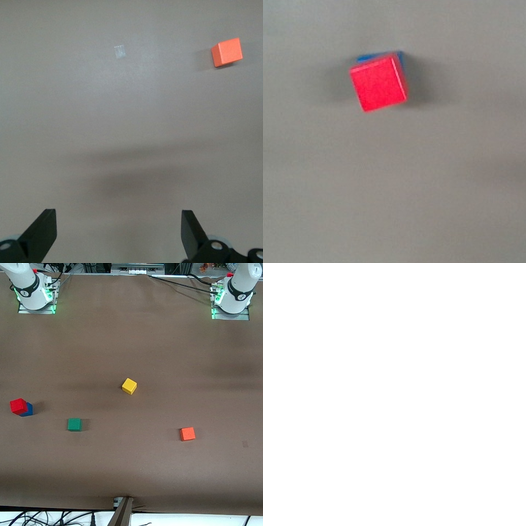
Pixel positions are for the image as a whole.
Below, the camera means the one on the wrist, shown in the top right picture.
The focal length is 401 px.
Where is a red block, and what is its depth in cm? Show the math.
Pixel: (379, 82)
Edges: (352, 86), (404, 76)
Span in the image = √((404 - 352)² + (86 - 76)²) = 53 px
True span ≈ 5.6 cm
Depth = focal length × true span / span in the image = 401 × 5.6 / 53 = 42.4 cm
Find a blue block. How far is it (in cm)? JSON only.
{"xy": [381, 56], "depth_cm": 46.0}
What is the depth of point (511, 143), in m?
0.545
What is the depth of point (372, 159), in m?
0.548
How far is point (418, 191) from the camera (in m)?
0.564
